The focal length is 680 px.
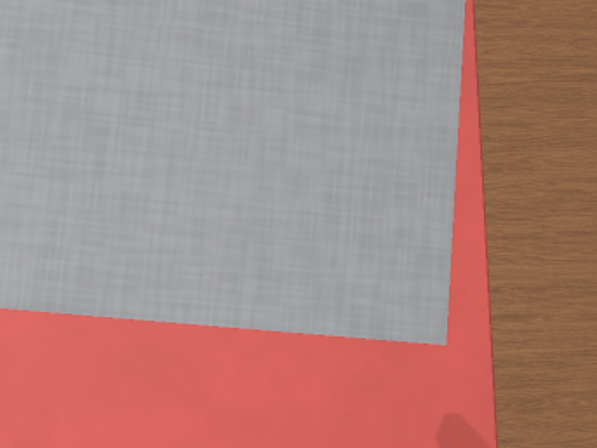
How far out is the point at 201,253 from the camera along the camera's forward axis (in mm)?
338

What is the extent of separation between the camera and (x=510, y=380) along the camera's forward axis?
1.122m

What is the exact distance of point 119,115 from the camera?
0.343m

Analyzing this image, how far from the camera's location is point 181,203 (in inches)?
13.40

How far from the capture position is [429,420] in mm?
341

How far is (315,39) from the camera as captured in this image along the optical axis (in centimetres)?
36.2

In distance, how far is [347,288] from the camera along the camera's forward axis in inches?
13.56

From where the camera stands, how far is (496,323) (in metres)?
1.133

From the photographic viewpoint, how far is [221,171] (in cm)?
34.5
